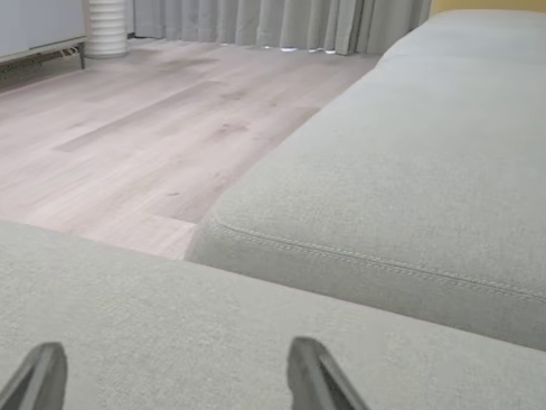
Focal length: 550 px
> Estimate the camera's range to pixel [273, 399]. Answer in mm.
311 mm
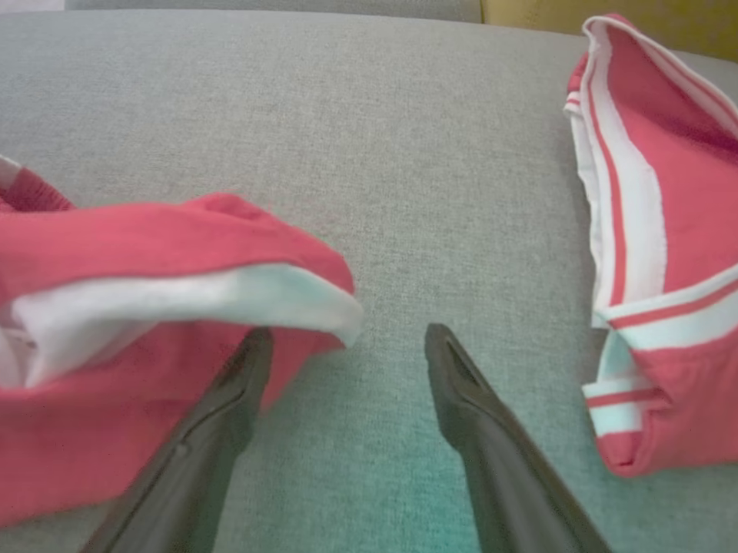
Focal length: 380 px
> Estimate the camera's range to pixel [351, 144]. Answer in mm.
207 mm
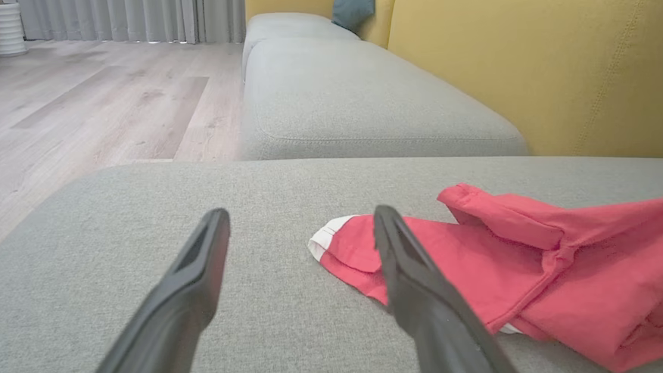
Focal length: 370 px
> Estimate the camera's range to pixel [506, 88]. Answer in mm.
888 mm
